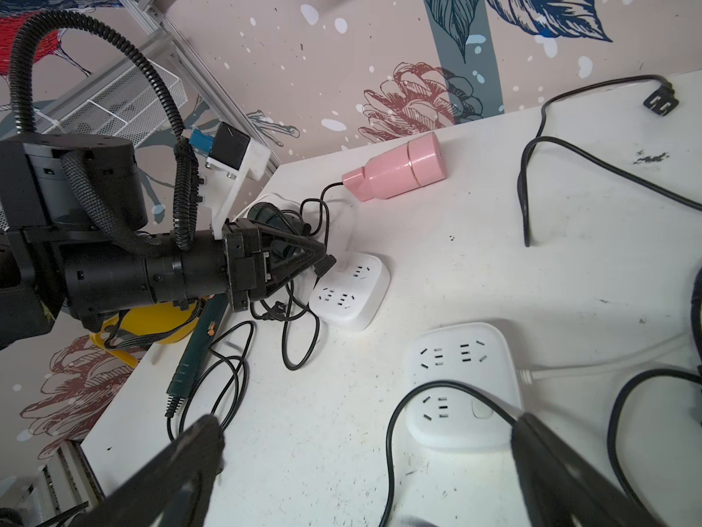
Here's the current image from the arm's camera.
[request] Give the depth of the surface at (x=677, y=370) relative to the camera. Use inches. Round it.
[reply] 8 inches.
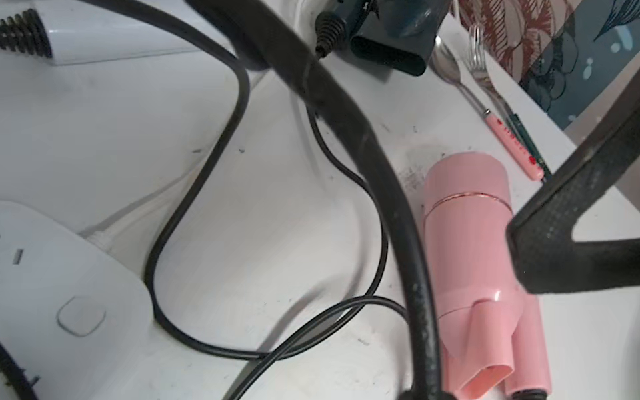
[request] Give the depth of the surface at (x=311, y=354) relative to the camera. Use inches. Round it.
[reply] 11 inches.
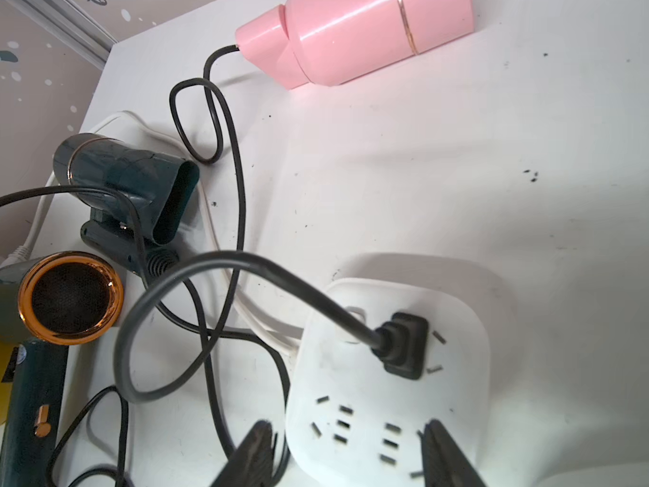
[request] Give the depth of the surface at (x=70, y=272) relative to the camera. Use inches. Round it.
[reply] 12 inches.
